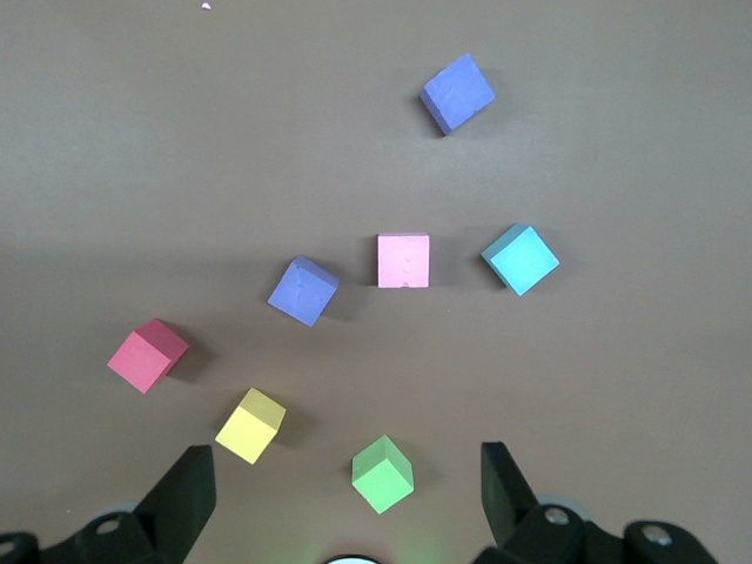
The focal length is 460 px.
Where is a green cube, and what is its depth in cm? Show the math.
Location: (383, 474)
Edges: (364, 450), (401, 500)
Span in the image = sqrt((401 - 364)^2 + (500 - 450)^2) = 62 px
Real span ≈ 8.1 cm
Depth = focal length * real span / span in the image = 460 * 8.1 / 62 = 60.1 cm
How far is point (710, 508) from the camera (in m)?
0.656
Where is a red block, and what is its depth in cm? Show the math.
Location: (147, 353)
Edges: (126, 380), (170, 328)
Span in the image = sqrt((170 - 126)^2 + (380 - 328)^2) = 68 px
Real span ≈ 8.2 cm
Depth = focal length * real span / span in the image = 460 * 8.2 / 68 = 55.5 cm
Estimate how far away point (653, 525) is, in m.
0.098
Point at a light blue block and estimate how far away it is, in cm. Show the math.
Location: (521, 259)
Edges: (498, 276), (542, 240)
Span in the image = sqrt((542 - 498)^2 + (276 - 240)^2) = 57 px
Real span ≈ 6.6 cm
Depth = focal length * real span / span in the image = 460 * 6.6 / 57 = 53.3 cm
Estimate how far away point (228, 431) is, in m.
0.578
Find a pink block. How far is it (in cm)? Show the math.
Location: (403, 260)
Edges: (403, 234), (403, 287)
Span in the image = 287 - 234 = 53 px
Real span ≈ 6.2 cm
Depth = focal length * real span / span in the image = 460 * 6.2 / 53 = 53.8 cm
